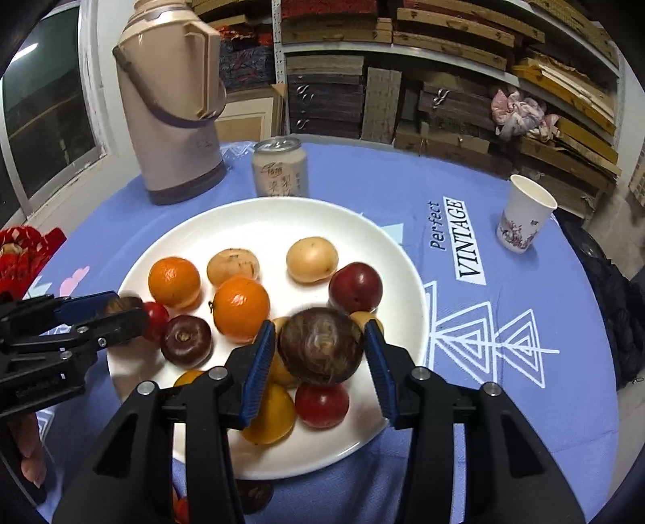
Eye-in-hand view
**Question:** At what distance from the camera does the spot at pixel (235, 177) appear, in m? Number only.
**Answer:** 0.392

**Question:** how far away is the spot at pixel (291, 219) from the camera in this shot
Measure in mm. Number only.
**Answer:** 259

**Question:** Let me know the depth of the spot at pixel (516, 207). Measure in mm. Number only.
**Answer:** 220

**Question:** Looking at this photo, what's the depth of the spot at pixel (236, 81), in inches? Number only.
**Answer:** 42.8

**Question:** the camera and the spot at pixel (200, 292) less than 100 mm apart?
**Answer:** no

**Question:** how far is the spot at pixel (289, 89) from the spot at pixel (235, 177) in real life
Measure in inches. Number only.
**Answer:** 39.3

